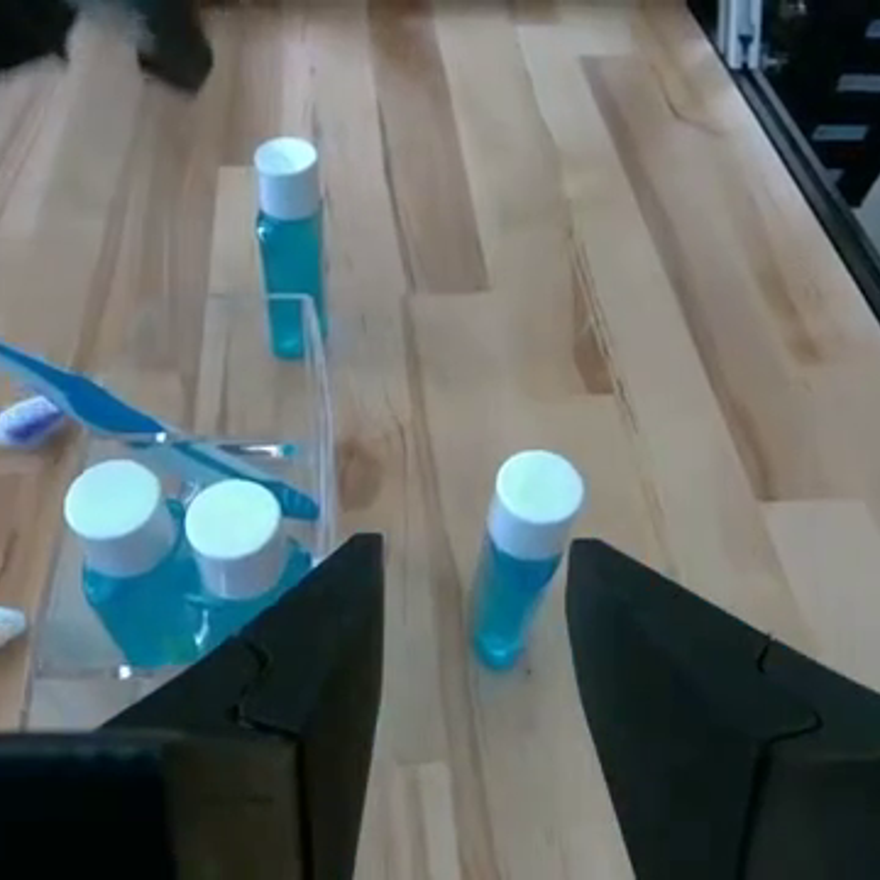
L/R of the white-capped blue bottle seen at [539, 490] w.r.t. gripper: right
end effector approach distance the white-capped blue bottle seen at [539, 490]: 11.7 cm
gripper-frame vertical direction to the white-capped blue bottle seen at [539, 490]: down
